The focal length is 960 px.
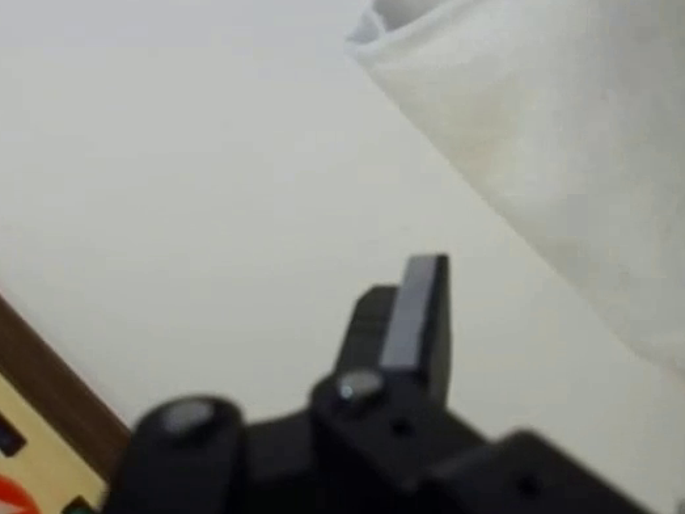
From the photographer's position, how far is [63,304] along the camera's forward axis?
0.472 metres

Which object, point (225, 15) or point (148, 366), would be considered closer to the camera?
point (225, 15)

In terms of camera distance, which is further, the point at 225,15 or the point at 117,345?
the point at 117,345

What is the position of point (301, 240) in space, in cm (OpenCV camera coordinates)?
(-1.5, -0.7, 40.3)

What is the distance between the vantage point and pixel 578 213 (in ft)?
0.997

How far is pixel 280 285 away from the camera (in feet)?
1.367

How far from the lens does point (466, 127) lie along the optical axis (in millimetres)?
309

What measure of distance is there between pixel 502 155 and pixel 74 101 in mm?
201

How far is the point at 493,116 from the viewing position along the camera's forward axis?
0.994 feet

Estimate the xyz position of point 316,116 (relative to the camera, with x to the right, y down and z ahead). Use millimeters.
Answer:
(-10, -55, 378)

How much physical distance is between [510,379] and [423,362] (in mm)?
269

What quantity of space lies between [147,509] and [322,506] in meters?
0.025

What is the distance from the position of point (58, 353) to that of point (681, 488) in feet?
0.952

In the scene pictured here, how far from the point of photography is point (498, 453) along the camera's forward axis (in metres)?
0.097

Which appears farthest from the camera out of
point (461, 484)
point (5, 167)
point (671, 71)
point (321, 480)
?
point (5, 167)

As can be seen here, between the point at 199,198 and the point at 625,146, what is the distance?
194mm

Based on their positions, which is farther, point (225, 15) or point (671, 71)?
point (225, 15)

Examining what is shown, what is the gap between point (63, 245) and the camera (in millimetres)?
458

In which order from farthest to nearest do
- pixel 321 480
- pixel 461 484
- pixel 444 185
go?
1. pixel 444 185
2. pixel 321 480
3. pixel 461 484

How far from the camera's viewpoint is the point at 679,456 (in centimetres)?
36.8

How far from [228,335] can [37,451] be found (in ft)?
0.345

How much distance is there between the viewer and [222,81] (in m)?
0.390

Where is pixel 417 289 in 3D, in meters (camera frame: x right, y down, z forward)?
(0.011, 0.005, 0.146)
